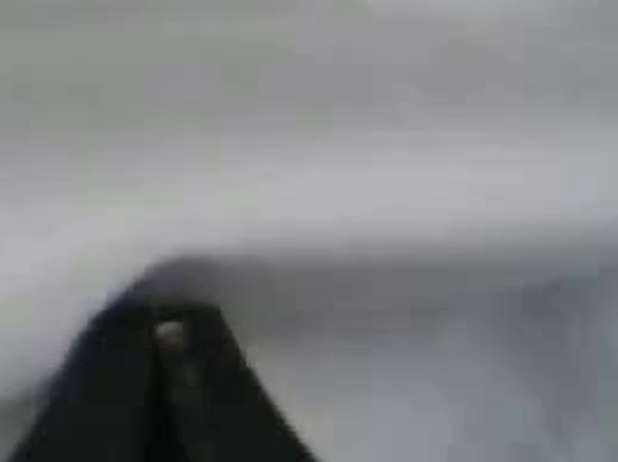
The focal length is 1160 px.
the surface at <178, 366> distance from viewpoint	4.0 in.
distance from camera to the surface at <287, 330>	5.3 in.
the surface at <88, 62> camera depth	4.7 in.
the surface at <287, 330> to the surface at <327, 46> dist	1.3 in.
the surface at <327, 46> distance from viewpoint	4.8 in.
